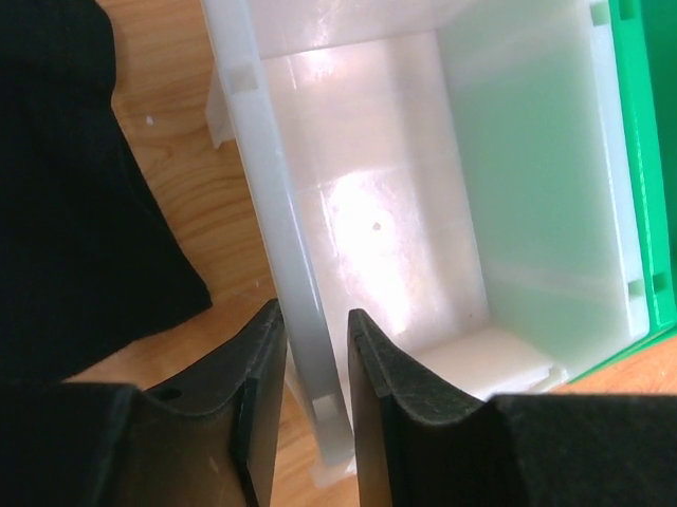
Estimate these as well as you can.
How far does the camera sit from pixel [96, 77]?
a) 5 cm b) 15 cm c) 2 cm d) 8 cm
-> b
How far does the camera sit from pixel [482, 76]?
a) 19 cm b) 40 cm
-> a
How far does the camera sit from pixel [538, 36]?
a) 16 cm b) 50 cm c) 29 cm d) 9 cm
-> a
